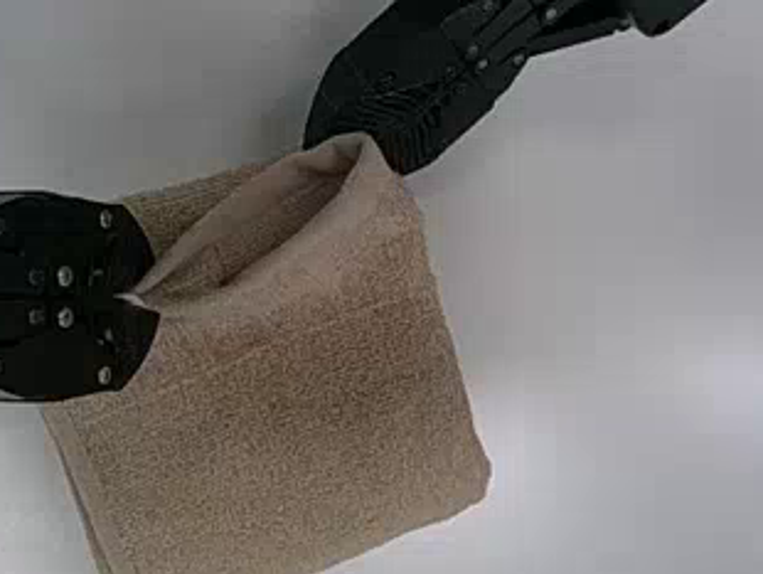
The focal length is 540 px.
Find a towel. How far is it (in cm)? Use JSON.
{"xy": [281, 449], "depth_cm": 24.6}
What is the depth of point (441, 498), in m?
0.250
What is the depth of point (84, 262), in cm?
15.3
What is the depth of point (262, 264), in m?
0.211
